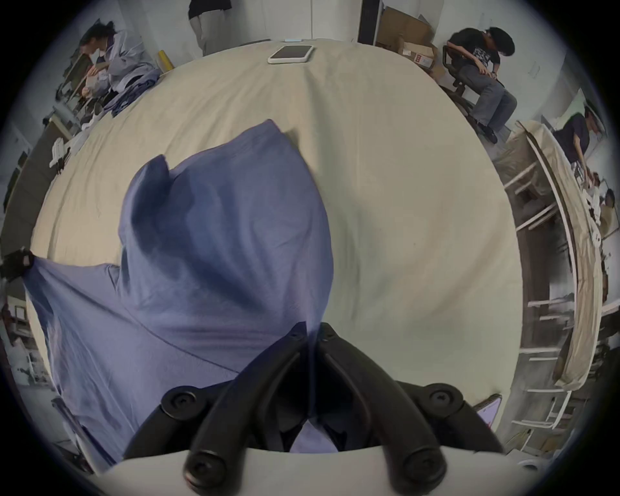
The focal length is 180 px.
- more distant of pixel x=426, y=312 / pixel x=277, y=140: pixel x=277, y=140
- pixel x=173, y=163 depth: 15 cm
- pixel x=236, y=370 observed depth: 11 cm
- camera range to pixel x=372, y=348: 10 cm
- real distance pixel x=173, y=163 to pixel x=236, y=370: 20 cm
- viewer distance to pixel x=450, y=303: 11 cm
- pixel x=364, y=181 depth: 14 cm
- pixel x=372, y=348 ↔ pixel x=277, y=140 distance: 18 cm
